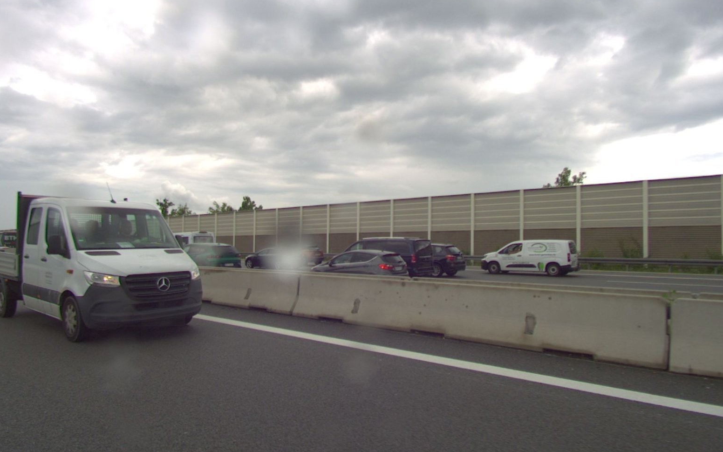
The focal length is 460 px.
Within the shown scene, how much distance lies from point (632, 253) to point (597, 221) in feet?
10.00

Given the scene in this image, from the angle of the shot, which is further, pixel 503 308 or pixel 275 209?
pixel 275 209

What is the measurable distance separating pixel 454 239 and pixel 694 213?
52.9 feet

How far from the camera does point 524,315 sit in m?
6.53

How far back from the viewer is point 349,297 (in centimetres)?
837

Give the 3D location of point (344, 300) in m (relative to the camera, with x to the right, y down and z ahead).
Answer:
(-0.32, 1.30, 8.36)

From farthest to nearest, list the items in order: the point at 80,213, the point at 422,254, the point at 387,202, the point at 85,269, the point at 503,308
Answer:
the point at 387,202 → the point at 422,254 → the point at 80,213 → the point at 85,269 → the point at 503,308

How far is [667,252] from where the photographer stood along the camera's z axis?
1241 inches

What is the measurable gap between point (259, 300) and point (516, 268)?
59.3ft

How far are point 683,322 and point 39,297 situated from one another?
9.86 m

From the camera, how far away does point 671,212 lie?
3170cm

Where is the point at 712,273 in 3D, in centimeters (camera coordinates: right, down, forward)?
(1792, 238, 2527)

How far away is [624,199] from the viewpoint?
3328 centimetres

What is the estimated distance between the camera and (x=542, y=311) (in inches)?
253

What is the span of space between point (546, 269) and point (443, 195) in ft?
59.7

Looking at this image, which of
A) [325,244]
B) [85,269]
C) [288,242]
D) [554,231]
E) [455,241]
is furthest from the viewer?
[288,242]

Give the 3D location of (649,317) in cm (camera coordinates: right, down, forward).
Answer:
(335, 104, 569)

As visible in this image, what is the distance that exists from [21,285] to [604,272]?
27.0 m

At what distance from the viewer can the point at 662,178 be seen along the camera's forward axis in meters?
32.1

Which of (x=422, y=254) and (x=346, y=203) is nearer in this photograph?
(x=422, y=254)

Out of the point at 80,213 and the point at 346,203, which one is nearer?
the point at 80,213

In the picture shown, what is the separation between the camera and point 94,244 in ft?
31.6

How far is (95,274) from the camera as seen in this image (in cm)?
871
